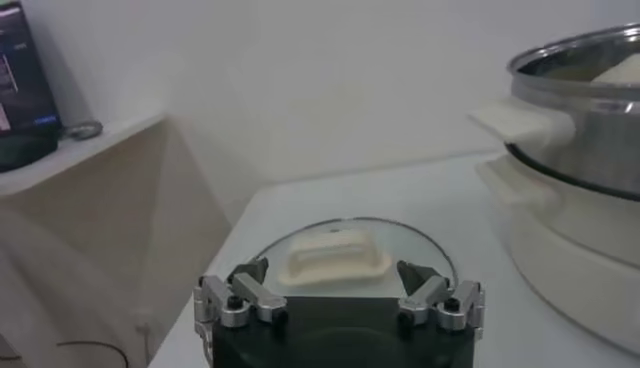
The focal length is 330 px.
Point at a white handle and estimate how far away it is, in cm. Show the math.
Pixel: (518, 122)
Endpoints: (476, 110), (572, 138)
Size in pixels = sqrt((572 - 476)^2 + (138 - 110)^2) = 100 px
True size: about 7.9 cm
Depth = focal length * true size / size in pixels = 330 * 7.9 / 100 = 26.1 cm
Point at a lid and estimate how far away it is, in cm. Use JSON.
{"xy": [325, 252], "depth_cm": 37.2}
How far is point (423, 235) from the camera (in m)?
0.454
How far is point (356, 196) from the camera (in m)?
0.600
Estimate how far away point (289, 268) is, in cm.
39.7
